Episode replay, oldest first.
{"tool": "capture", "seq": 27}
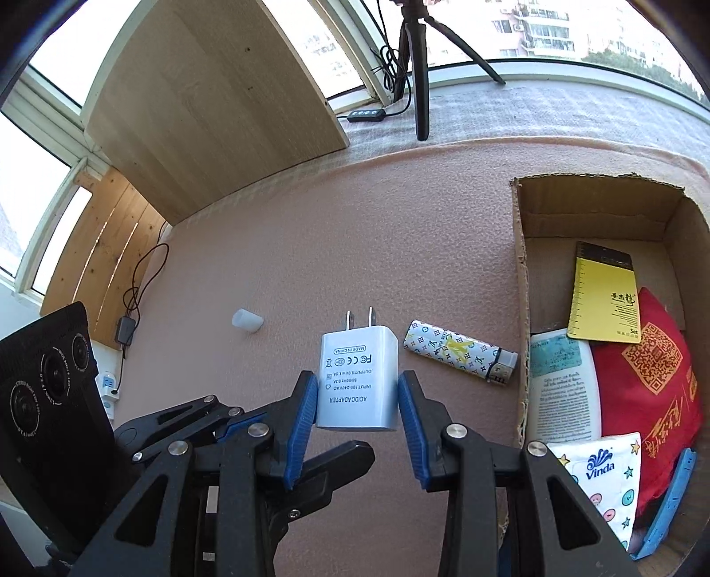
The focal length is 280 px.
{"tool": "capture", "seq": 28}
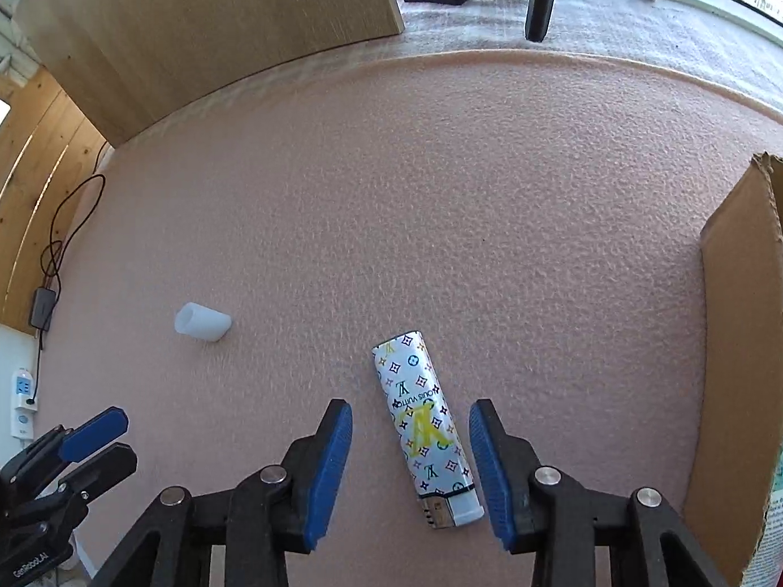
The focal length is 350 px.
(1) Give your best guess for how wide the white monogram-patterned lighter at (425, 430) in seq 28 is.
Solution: 0.9 inches
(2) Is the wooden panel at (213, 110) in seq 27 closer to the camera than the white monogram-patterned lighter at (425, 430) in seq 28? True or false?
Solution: false
